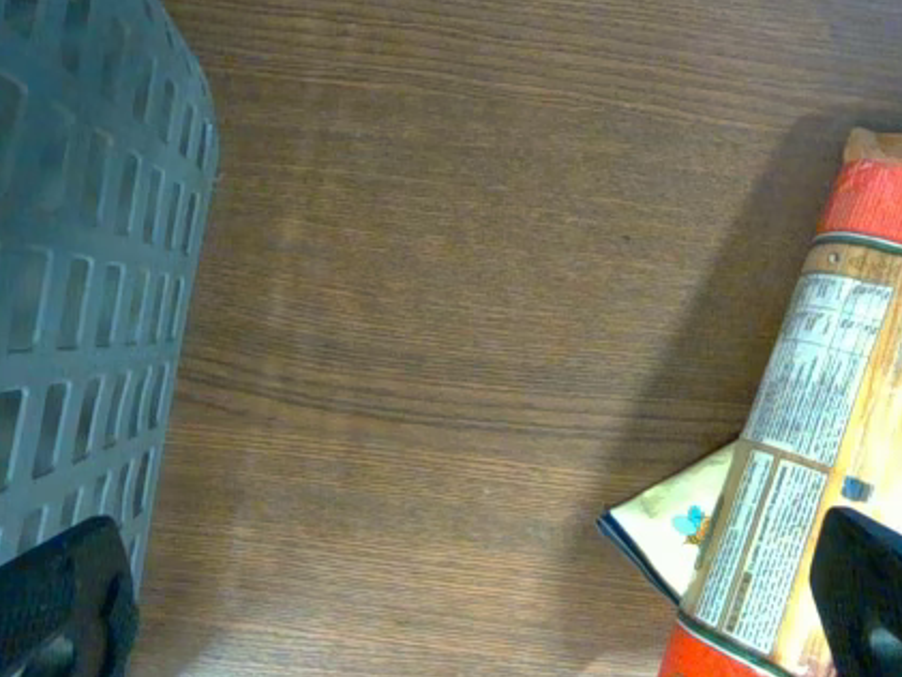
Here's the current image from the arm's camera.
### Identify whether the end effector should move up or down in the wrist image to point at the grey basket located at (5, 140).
up

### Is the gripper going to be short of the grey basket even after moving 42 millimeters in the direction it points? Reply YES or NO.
YES.

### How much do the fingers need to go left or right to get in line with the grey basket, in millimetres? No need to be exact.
left 112

